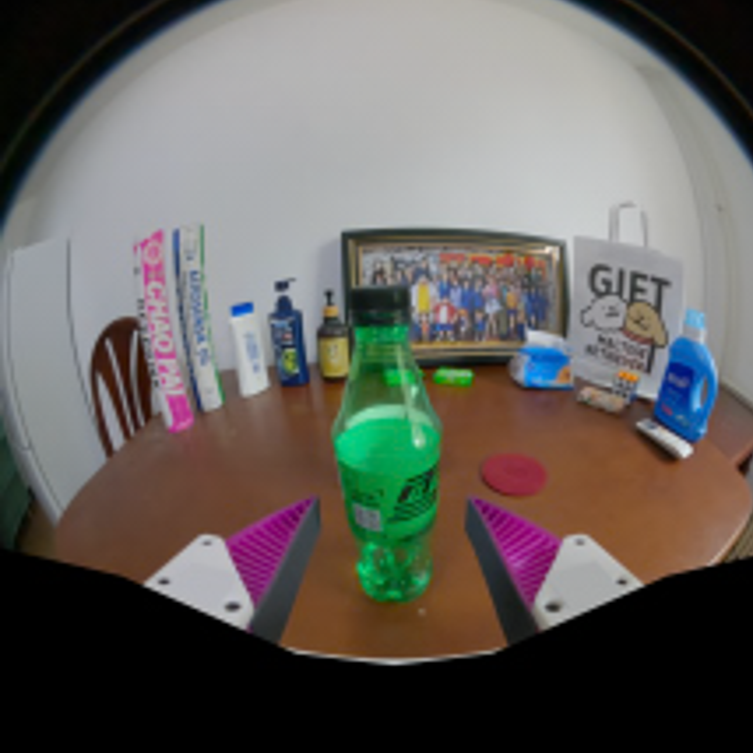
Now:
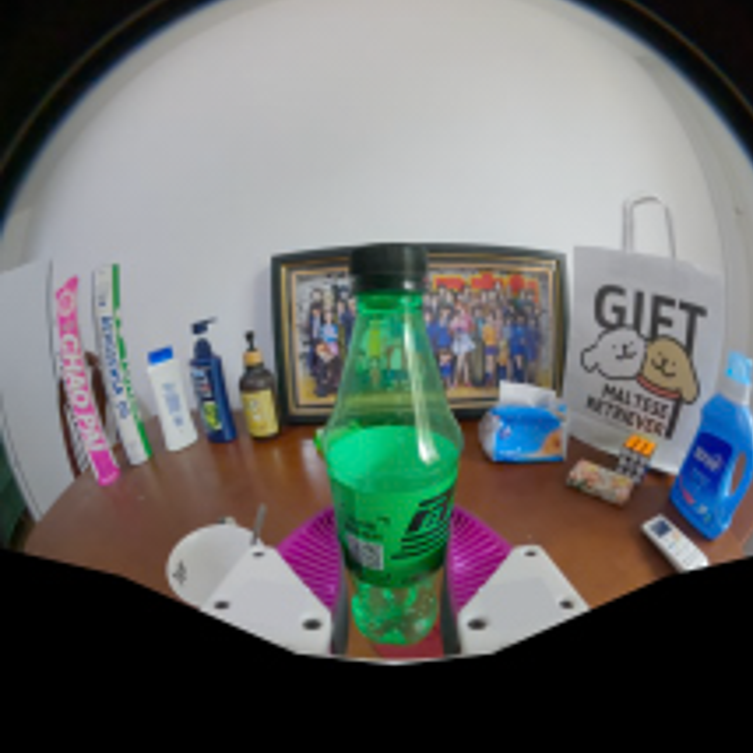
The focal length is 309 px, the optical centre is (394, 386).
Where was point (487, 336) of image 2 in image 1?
[509, 300]
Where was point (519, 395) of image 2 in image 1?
[539, 339]
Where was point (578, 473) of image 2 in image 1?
[585, 393]
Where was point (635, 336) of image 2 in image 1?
[619, 300]
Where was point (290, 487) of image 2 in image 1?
hidden
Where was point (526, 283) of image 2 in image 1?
[536, 262]
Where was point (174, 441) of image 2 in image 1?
[249, 387]
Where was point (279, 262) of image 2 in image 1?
[347, 236]
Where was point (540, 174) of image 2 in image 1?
[547, 177]
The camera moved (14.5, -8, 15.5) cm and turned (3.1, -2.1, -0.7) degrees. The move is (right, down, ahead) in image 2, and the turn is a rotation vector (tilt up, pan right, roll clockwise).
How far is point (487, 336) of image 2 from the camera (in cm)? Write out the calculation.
Same point in image 1: (509, 300)
Lens distortion: too large to triangulate
Depth by eye ≈ 59.7 cm
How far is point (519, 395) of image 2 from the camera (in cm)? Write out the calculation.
Same point in image 1: (539, 339)
Lens distortion: too large to triangulate
Depth by eye ≈ 45.5 cm
